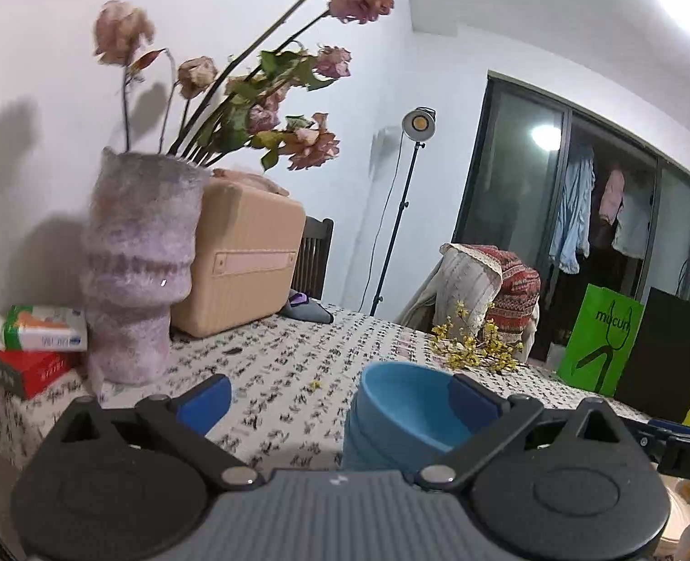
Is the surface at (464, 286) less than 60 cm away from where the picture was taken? No.
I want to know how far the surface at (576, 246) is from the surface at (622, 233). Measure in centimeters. 70.4 cm.
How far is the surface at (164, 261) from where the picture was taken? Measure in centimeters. 30.4 cm.
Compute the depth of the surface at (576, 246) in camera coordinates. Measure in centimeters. 250.5 cm.
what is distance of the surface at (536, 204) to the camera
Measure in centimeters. 214.1 cm.
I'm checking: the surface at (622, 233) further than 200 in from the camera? No.
